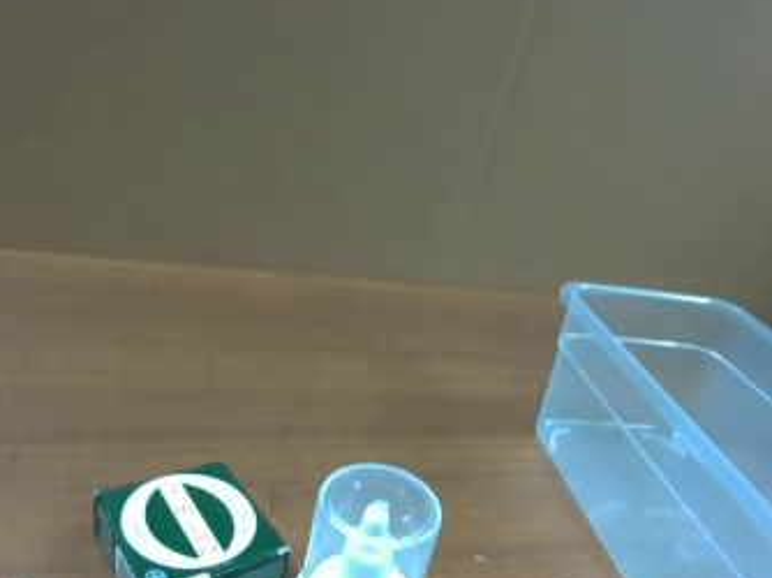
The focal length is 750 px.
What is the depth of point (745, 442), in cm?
47.0
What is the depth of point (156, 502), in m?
0.327
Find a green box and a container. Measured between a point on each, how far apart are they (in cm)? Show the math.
Green box: at (197, 549), depth ≈ 30.9 cm
Container: at (694, 530), depth ≈ 33.3 cm
Gap across the image ≈ 21.4 cm
Depth gap = 33.3 - 30.9 = 2.4 cm
Total distance = sqrt(gap across the image^2 + depth gap^2) = sqrt(21.4^2 + 2.4^2) = 21.5 cm
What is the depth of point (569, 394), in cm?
44.8
